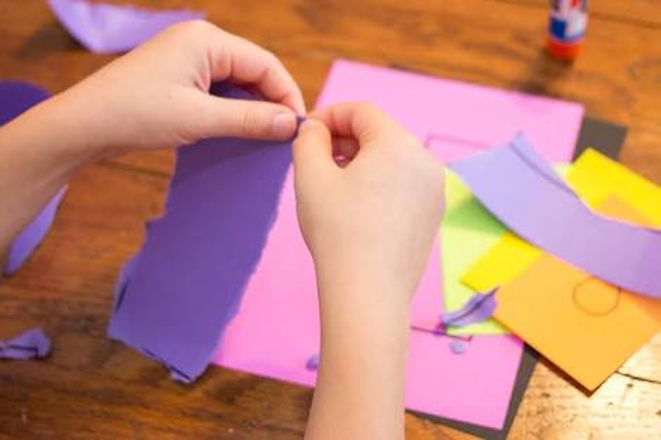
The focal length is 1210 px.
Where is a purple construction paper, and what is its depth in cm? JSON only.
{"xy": [201, 249], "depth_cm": 84.0}
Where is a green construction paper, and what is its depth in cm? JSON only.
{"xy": [467, 248], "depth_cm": 86.0}
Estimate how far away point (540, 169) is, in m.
0.881
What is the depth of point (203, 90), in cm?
81.2
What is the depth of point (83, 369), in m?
0.825
